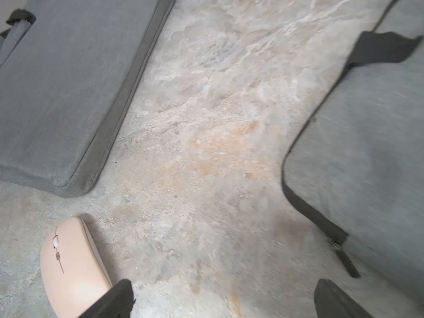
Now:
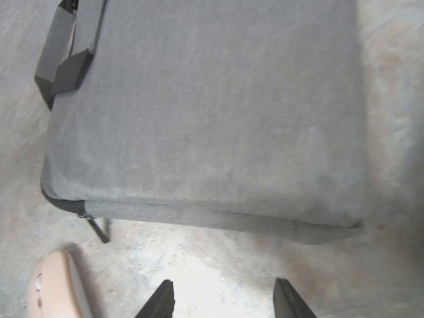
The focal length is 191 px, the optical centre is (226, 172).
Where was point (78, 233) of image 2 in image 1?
[96, 211]
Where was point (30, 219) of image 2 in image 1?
[44, 203]
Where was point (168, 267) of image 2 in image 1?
[180, 232]
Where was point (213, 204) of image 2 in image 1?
moved
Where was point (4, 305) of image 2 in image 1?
[6, 286]
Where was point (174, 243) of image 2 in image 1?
[186, 212]
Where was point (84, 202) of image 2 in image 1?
moved
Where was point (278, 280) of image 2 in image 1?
on the gripper
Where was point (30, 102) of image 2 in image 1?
hidden
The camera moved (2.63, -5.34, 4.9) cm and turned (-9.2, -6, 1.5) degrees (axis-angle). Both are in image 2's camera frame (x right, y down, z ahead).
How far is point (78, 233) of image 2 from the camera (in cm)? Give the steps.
In image 1: (96, 211)
Lens distortion: small
Corrected for the turn = (96, 211) rotated by (9.2, 6, -1.5) degrees = (126, 181)
Parallax in y = 181 - 233 = -52 px
Pixels from centre = 181 - 172 = 9 px
Depth = (focal length · move down - pixels from centre · move ahead) / parallax = (191 · (-5.34) - 9 · 4.9) / (-52) = (-1019.94 - 44.1) / (-52) = -1064.04 / (-52) = 20.5 cm
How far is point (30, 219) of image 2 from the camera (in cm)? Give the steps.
In image 1: (44, 203)
Lens distortion: small
Corrected for the turn = (44, 203) rotated by (9.2, 6, -1.5) degrees = (81, 175)
Parallax in x = 81 - 30 = 51 px
Pixels from centre = 81 - 226 = -145 px
Depth = (focal length · move right - pixels from centre · move ahead) / parallax = (191 · 2.63 - (-145) · 4.9) / 51 = (502.33 - (-710.5)) / 51 = 1212.83 / 51 = 23.8 cm
